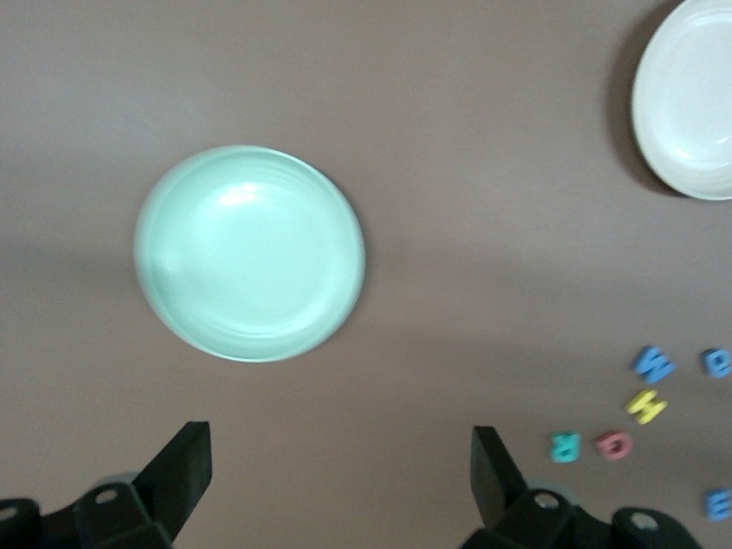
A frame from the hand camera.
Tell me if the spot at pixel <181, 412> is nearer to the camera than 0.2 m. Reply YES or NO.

NO

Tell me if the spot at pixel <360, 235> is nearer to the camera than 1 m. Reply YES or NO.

YES

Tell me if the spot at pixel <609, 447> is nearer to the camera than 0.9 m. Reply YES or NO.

YES

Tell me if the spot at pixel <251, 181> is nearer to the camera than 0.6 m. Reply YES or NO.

YES

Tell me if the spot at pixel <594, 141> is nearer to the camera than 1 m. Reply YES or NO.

YES

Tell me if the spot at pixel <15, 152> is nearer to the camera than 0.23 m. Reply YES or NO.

NO

